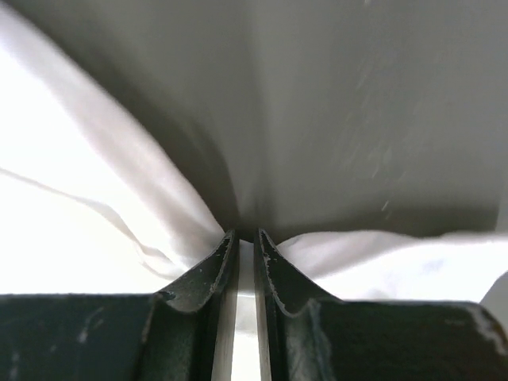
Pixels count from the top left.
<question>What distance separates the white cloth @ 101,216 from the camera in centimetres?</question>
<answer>14.0</answer>
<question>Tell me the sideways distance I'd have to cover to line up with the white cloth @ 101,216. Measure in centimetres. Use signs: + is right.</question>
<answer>-6.6</answer>
